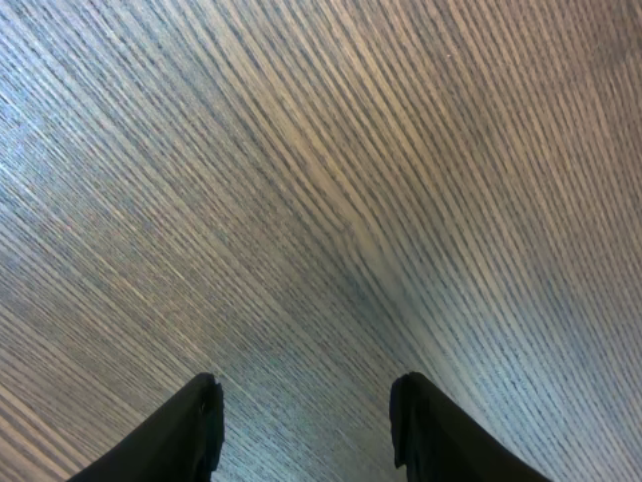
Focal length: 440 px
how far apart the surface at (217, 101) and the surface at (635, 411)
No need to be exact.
Estimated: 19 cm.
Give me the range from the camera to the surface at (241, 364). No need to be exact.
Somewhere near 15 cm.
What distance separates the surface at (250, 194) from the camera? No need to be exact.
13 cm or so.
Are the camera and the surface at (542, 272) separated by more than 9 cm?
yes
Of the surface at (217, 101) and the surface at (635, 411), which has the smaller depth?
the surface at (217, 101)
